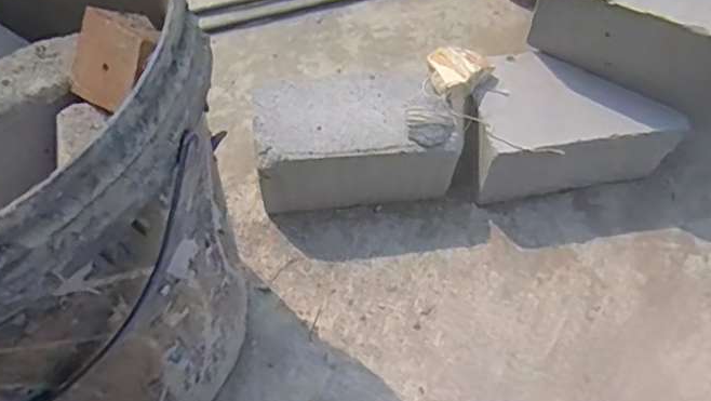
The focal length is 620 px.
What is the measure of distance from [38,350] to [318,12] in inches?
24.39

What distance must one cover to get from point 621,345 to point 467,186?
22.1 centimetres

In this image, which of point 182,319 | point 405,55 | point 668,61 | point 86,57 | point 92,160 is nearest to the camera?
point 92,160

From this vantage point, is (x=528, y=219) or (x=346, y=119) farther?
(x=528, y=219)

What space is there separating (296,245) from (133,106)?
0.402 meters

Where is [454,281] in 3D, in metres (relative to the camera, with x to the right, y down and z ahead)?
(0.100, 0.082, 0.630)

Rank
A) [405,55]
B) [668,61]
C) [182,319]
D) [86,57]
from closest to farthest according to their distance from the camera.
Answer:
[86,57] < [182,319] < [668,61] < [405,55]

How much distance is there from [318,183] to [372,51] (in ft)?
0.814

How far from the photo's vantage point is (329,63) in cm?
77.6

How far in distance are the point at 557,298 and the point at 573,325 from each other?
0.098ft

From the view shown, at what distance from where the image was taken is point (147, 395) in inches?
17.44

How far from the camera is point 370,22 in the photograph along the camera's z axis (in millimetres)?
823

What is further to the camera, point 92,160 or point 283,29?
point 283,29

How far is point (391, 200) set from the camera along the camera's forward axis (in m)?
0.676

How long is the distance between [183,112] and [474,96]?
1.304 ft

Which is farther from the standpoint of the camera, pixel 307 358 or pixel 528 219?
pixel 528 219

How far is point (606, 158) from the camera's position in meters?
0.639

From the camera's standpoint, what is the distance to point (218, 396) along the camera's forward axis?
1.865 feet

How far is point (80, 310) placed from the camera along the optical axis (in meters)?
0.311

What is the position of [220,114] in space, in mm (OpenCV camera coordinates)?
(-157, -101, 725)

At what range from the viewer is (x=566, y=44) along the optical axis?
63.0 centimetres

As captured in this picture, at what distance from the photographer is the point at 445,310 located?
0.614 m

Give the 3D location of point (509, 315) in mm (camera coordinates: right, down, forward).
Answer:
(152, 113, 615)
